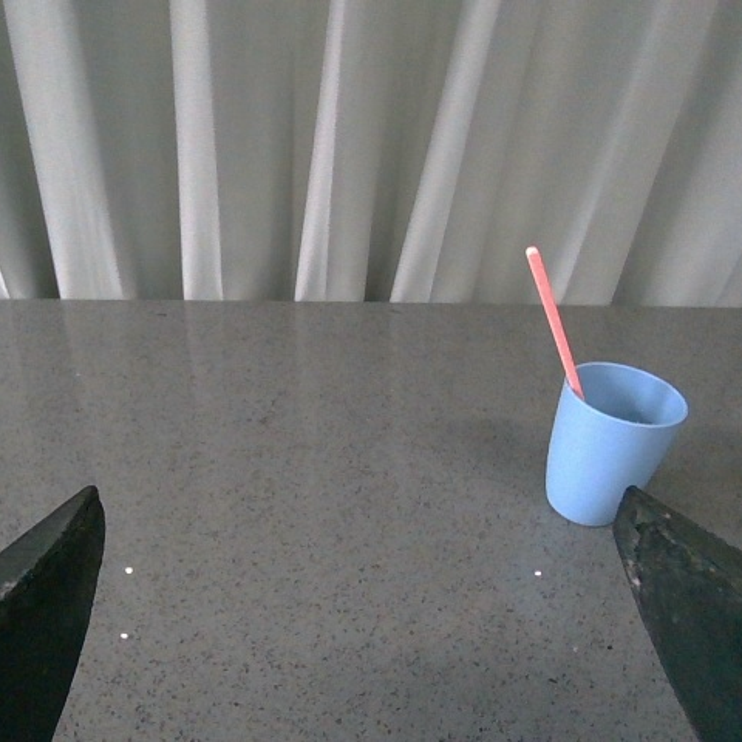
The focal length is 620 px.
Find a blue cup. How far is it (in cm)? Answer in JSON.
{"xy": [609, 441], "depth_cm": 39.2}
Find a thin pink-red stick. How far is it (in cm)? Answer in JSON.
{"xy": [534, 255], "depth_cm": 35.0}
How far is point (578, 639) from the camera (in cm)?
36.5
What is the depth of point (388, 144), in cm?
65.9
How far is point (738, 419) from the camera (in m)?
0.566
